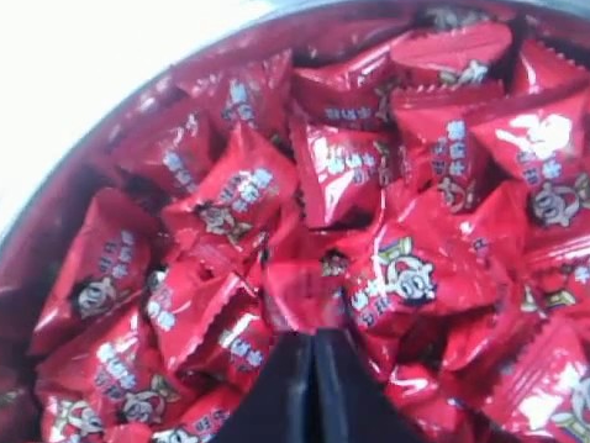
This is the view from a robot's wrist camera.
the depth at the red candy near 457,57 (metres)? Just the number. 0.155
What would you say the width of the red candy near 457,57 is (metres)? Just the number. 0.014
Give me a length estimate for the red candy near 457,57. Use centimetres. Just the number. 2.8
